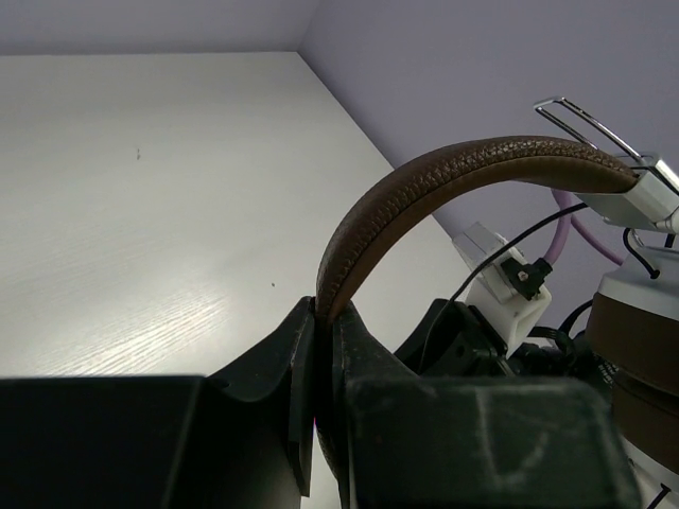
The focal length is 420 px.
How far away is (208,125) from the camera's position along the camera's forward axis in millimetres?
636

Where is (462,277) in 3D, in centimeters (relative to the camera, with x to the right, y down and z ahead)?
(21.9, 3.1, 76.2)

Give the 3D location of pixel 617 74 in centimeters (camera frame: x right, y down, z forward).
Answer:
(38.3, -25.8, 57.0)

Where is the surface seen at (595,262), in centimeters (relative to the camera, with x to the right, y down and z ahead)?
(42.1, 0.3, 68.4)

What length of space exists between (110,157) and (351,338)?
53.5cm

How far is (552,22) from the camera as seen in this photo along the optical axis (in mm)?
597

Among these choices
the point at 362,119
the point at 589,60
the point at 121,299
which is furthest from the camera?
the point at 362,119

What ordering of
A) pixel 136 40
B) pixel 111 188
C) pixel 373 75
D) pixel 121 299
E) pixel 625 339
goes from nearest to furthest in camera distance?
pixel 625 339
pixel 121 299
pixel 111 188
pixel 136 40
pixel 373 75

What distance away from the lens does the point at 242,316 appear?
49.9 centimetres

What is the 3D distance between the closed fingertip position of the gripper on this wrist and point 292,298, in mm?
406

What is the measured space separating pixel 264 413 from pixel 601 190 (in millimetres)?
129

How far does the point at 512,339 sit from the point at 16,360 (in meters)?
0.413

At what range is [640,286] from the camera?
0.502 ft

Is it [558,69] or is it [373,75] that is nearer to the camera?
[558,69]

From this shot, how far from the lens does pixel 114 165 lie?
1.697 ft

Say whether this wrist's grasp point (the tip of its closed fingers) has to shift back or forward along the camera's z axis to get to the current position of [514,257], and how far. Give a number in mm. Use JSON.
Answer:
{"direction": "forward", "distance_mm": 99}

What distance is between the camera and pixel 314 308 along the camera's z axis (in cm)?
12.9

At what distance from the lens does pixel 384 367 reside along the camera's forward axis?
83mm

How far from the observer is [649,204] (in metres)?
0.132

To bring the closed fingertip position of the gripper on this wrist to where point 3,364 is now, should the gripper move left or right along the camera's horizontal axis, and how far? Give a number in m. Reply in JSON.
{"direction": "left", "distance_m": 0.291}

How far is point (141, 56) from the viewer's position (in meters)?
0.642

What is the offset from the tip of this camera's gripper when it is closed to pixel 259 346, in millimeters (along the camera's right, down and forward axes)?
(-14, 4, -53)

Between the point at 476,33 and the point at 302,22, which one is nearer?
the point at 476,33

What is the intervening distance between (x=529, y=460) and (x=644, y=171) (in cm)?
13.5

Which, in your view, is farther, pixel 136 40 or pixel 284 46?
pixel 284 46

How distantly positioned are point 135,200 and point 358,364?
0.503 metres

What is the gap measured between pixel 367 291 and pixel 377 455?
1.962 ft
